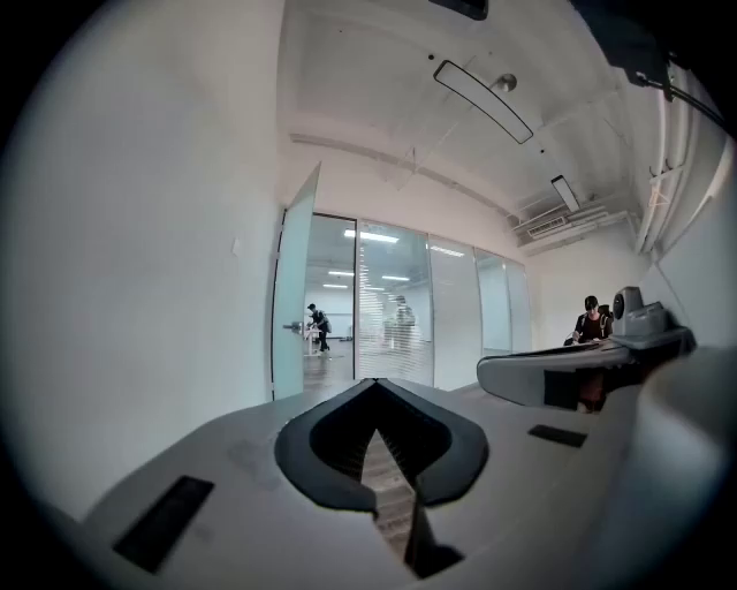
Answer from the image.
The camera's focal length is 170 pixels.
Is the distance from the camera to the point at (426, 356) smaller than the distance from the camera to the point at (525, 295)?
yes

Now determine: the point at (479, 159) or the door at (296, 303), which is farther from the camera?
the point at (479, 159)

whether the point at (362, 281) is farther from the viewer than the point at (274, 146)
yes

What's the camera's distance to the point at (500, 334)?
2.80 metres

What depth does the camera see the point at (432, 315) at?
2.28 metres

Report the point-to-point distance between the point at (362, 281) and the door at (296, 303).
1.00 metres

